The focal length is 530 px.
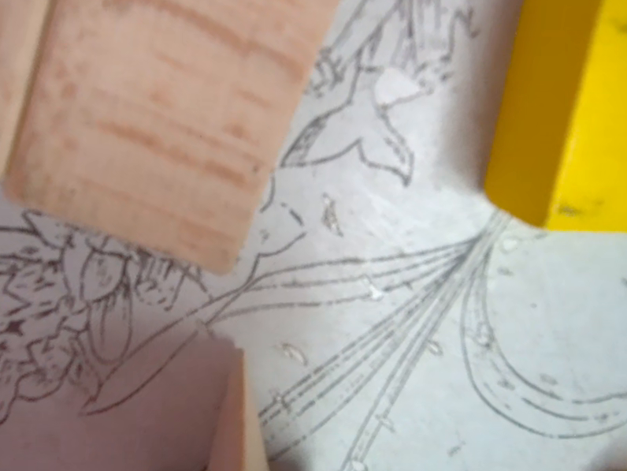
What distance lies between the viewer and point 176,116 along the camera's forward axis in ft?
0.195

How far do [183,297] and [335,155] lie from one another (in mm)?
31

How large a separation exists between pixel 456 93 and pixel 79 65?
0.177 ft

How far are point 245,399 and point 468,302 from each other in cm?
4.1

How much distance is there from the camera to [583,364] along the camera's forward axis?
4.17 inches

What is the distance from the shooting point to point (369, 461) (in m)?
0.102

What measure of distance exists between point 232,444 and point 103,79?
55 millimetres

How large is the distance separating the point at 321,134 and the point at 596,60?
0.035m

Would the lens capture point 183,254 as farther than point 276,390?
No

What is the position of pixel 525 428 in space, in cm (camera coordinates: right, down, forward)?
(3.9, 3.4, 10.8)

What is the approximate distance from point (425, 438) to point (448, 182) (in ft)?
0.150

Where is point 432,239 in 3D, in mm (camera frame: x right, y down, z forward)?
(18, 0, 90)

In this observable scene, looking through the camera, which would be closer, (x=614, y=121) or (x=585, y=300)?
(x=614, y=121)

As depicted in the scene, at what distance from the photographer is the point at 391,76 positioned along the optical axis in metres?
0.079

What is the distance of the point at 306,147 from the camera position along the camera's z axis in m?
0.079

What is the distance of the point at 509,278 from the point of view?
9.6 cm

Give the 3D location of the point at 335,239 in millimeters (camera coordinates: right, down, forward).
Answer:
(3, 0, 86)

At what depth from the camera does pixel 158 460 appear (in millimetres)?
91

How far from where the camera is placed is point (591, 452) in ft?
0.374

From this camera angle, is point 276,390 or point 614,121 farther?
point 276,390

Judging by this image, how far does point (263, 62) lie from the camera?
0.060 m
